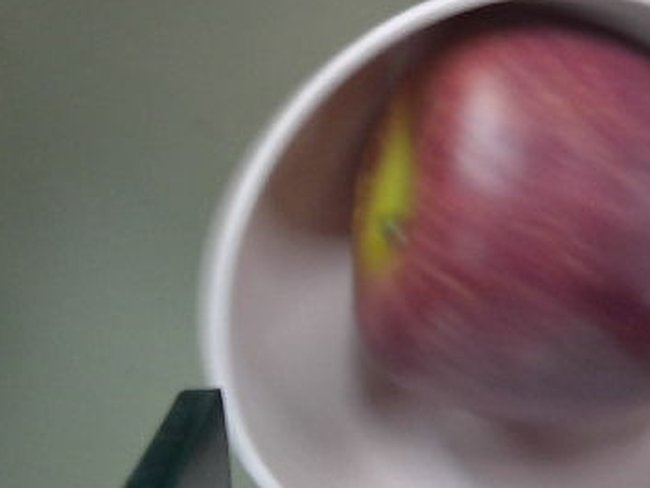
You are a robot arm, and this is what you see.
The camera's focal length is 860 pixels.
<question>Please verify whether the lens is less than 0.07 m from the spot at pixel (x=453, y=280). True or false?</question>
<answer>False.</answer>
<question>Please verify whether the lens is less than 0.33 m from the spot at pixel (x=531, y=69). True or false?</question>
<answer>True.</answer>
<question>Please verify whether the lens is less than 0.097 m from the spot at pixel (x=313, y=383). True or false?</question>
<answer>False.</answer>
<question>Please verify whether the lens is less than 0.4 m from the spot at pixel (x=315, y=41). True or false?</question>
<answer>True.</answer>
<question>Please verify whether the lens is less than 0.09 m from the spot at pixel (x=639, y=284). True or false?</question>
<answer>False.</answer>
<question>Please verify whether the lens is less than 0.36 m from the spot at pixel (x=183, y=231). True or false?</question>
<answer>True.</answer>
